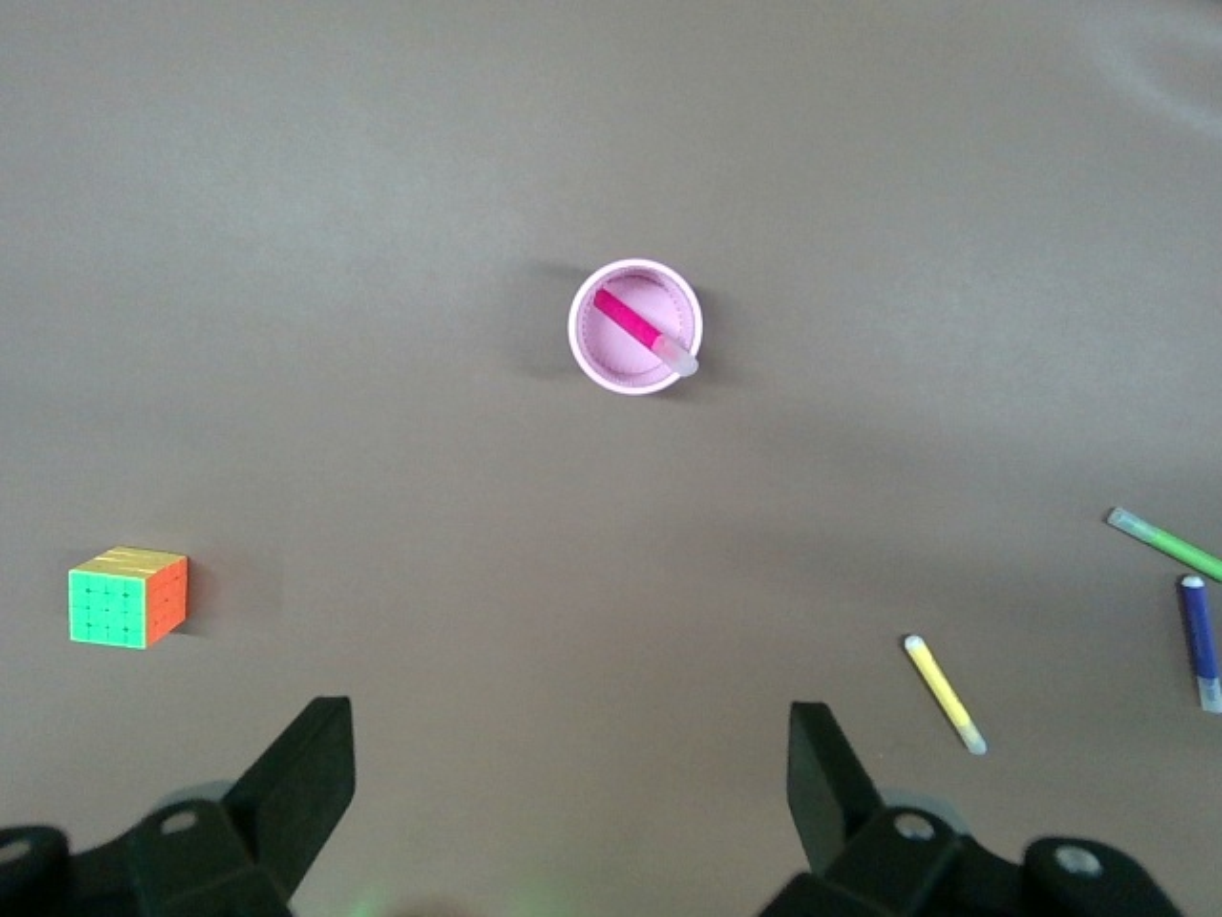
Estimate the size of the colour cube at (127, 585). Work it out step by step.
Physical span ≈ 8.4 cm
Edges: (127, 547), (127, 646)
Span in pixels = 646 − 547 = 99 px
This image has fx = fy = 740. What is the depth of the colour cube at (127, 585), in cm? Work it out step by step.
Distance from the camera = focal length × physical span / span in pixels = 740 × 8.4 / 99 = 62.8 cm
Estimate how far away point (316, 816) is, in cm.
13.5
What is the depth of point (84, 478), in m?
0.61
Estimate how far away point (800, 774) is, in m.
0.14
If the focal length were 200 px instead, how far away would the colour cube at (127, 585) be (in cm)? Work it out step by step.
Distance from the camera = focal length × physical span / span in pixels = 200 × 8.4 / 99 = 17.0 cm
